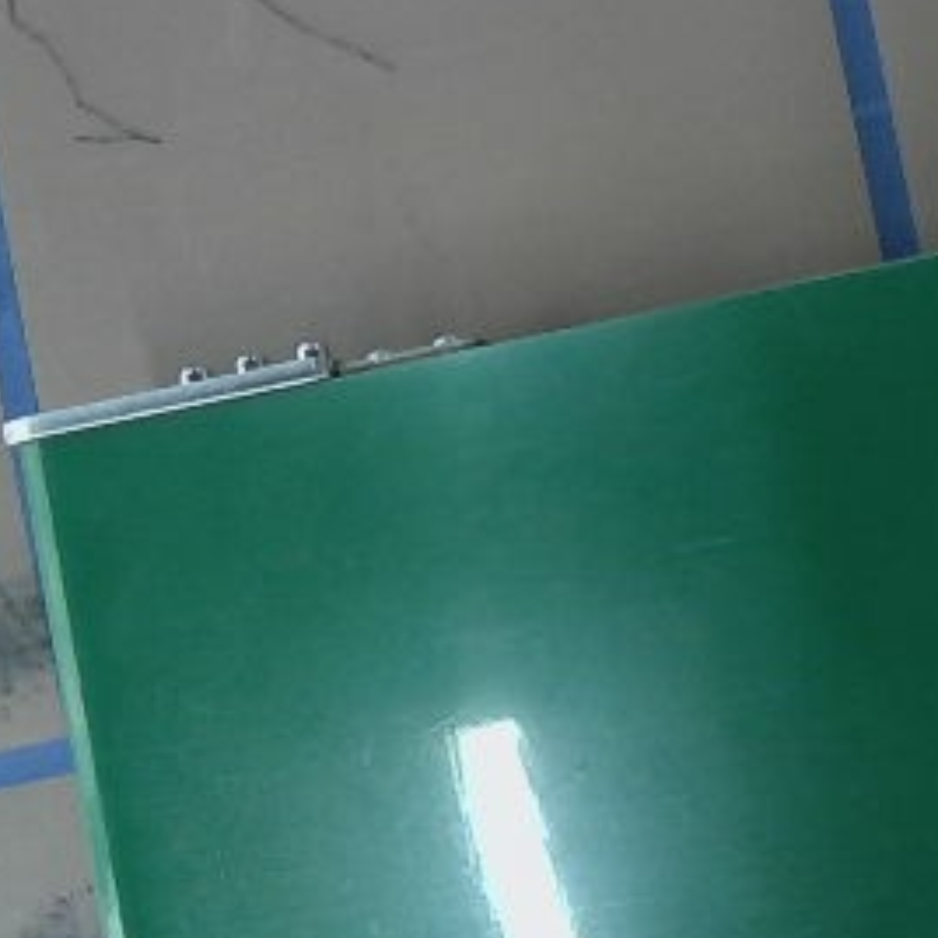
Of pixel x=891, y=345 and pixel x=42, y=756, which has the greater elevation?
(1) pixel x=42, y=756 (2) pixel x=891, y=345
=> 2
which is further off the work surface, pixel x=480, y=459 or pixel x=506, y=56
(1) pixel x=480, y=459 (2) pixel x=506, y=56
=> 1
